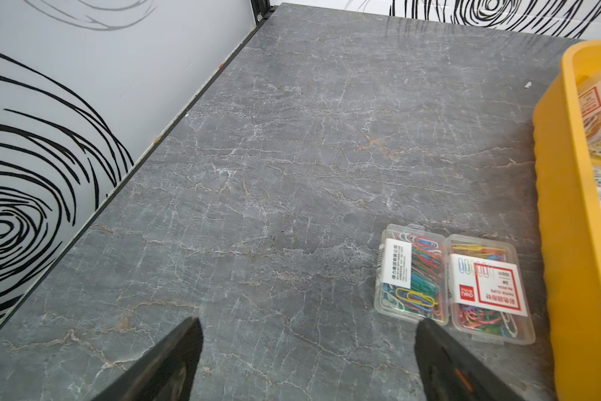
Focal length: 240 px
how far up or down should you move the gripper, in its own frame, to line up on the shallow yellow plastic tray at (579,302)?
4.0 centimetres down
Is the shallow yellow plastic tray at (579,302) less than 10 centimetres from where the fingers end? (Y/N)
N
